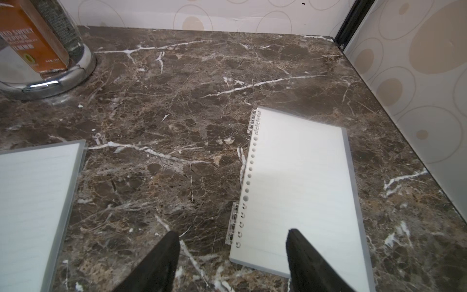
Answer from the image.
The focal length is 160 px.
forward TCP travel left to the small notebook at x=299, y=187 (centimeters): 11
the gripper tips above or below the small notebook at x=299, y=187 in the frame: below
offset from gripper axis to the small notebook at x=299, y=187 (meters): 0.09 right, then 0.06 down
